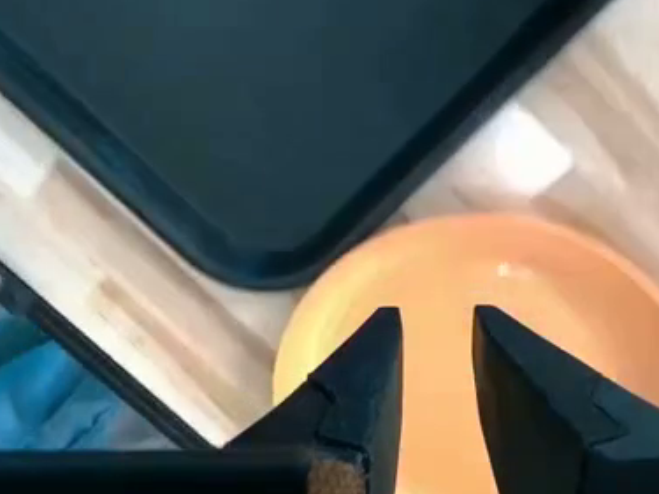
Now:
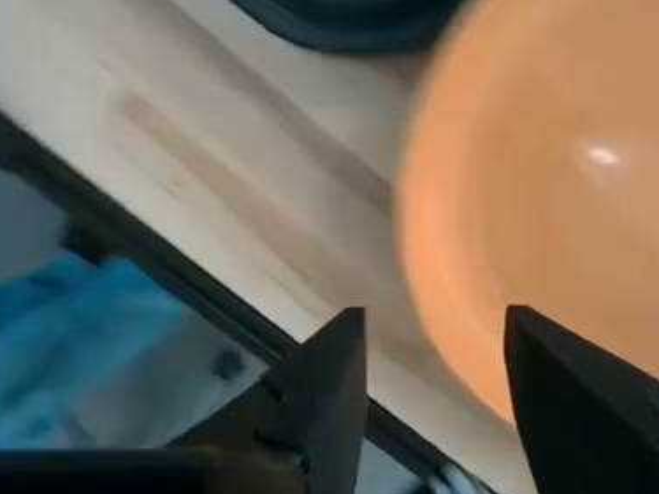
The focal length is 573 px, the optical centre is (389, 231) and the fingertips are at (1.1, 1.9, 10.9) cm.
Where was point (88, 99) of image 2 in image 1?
[81, 280]
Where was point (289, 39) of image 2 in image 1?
[212, 277]
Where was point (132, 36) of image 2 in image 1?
[114, 247]
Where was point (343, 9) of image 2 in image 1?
[250, 255]
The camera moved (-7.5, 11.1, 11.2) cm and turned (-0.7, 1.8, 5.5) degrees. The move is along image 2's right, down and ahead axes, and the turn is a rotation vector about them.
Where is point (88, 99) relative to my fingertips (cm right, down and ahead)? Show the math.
Match in image 1: (81, 280)
Lens distortion: small
Without the rotation = (81, 280) rotated by (0.7, -1.8, -5.5) degrees = (64, 304)
Disparity in y = 304 - 99 = 205 px
Pixels from centre = 304 - 231 = 73 px
Depth = (focal length * move down - pixels from centre * move ahead) / disparity = (573 * 11.1 - 73 * 11.2) / 205 = (6360.3 - 817.6) / 205 = 5542.7 / 205 = 27.0 cm
Right of the camera = (x - centre x) * depth / focal length = (88 - 389) * 27.0 / 573 = -14.2 cm
Down from the camera = (y - centre y) * depth / focal length = (99 - 231) * 27.0 / 573 = -6.2 cm
Offset = (right, down, depth) - fingertips = (-14.2, -6.2, 27.0) - (1.1, 1.9, 10.9) = (-15.3, -8.1, 16.1) cm
Between the fingers? no
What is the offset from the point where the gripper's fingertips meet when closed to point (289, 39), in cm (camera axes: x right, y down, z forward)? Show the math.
Match in image 1: (212, 277)
Lens distortion: small
Without the rotation = (212, 277) rotated by (0.7, -1.8, -5.5) degrees = (197, 288)
Disparity in y = 288 - 39 = 249 px
Pixels from centre = 288 - 231 = 57 px
Depth = (focal length * move down - pixels from centre * move ahead) / disparity = (573 * 11.1 - 57 * 11.2) / 249 = (6360.3 - 638.4) / 249 = 5721.9 / 249 = 23.0 cm
Right of the camera = (x - centre x) * depth / focal length = (289 - 389) * 23.0 / 573 = -4.0 cm
Down from the camera = (y - centre y) * depth / focal length = (39 - 231) * 23.0 / 573 = -7.7 cm
Offset = (right, down, depth) - fingertips = (-4.0, -7.7, 23.0) - (1.1, 1.9, 10.9) = (-5.1, -9.6, 12.1) cm
Between the fingers? no
